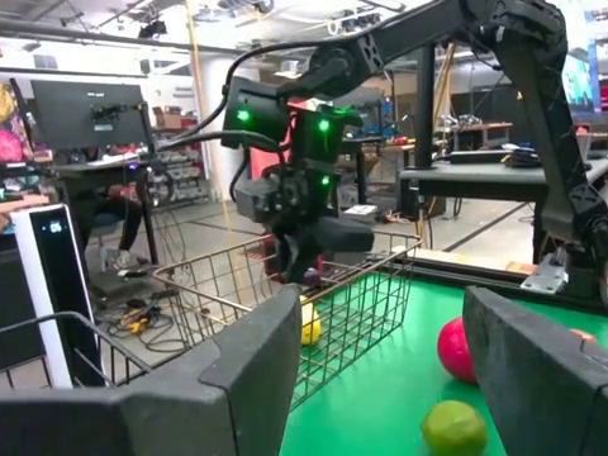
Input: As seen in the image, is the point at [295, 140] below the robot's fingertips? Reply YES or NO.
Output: NO.
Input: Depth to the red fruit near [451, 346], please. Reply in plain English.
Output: That's 422 mm.
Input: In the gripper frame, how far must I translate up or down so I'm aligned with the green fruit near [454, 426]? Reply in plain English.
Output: Should be 202 mm down.
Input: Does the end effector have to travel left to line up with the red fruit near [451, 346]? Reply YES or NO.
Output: NO
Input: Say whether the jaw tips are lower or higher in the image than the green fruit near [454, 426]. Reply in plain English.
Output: The jaw tips are higher in the image.
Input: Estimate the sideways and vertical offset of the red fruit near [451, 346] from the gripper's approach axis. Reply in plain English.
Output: It's 96 mm right and 199 mm down in the gripper's frame.
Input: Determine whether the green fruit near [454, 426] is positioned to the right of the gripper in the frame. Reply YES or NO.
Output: YES
